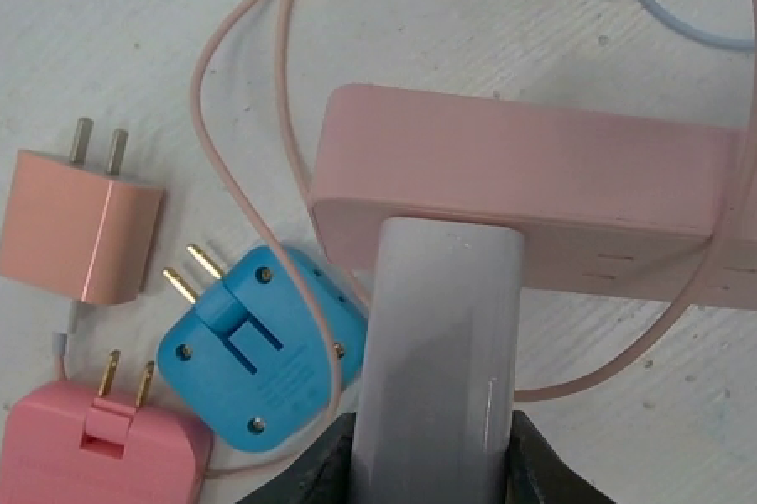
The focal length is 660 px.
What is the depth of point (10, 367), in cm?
24.2
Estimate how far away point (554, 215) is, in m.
0.12
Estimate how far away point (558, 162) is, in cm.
12.8
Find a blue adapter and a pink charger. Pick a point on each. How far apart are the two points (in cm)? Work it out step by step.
Blue adapter: pixel (244, 358), depth ≈ 22.6 cm
Pink charger: pixel (101, 471), depth ≈ 22.4 cm
Offset in the image plane ≈ 6.3 cm
Depth offset = 22.6 - 22.4 = 0.2 cm
Total distance = √(offset in the image plane² + depth offset²) = √(6.3² + 0.2²) = 6.3 cm
